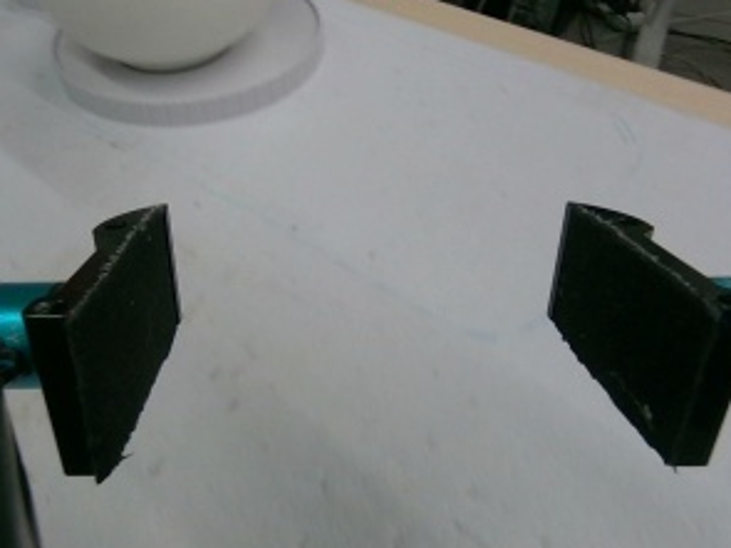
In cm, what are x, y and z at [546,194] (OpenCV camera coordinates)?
(8.6, -3.8, 26.5)

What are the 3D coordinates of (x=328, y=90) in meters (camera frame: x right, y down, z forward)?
(-0.022, -0.108, 0.314)

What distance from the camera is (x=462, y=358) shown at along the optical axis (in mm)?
207

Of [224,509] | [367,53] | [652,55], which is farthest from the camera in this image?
[652,55]

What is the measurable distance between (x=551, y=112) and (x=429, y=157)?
0.081 m

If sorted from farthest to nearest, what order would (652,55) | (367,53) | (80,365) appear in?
(652,55)
(367,53)
(80,365)

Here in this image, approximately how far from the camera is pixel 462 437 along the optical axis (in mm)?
188

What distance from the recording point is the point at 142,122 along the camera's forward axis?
28.7 cm

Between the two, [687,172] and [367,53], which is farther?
[367,53]

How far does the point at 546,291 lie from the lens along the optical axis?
22.9 cm

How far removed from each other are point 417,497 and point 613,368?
0.098 meters

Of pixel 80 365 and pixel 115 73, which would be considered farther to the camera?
pixel 115 73

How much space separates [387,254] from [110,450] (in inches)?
6.68

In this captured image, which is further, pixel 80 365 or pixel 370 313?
pixel 370 313

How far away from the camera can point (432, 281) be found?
0.229 m

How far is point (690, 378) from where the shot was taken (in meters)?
0.081

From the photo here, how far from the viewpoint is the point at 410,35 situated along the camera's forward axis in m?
0.356

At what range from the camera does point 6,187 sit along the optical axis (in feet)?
0.829

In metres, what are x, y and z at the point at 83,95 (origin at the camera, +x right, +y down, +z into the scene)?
(-0.160, -0.101, 0.291)

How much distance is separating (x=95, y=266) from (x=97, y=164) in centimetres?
21.5

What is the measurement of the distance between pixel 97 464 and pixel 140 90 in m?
0.262

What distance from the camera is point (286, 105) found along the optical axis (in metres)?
0.303

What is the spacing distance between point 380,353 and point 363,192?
0.089 metres
